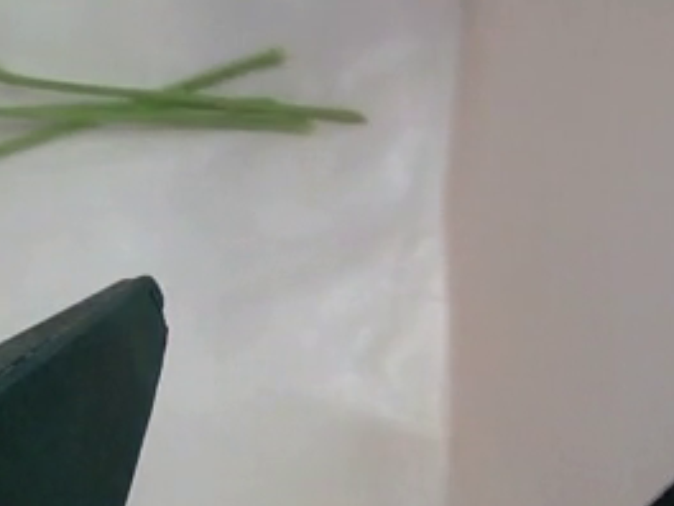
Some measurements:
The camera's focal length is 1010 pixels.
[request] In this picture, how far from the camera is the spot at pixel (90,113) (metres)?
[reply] about 0.501 metres
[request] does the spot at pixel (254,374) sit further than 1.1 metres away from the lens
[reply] nope
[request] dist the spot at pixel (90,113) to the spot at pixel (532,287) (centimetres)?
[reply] about 22.9 centimetres
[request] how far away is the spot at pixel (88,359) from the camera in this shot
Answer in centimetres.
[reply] about 12.7 centimetres
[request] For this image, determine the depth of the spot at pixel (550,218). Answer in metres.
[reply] about 0.445 metres
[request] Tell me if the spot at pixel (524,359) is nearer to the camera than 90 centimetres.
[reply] yep
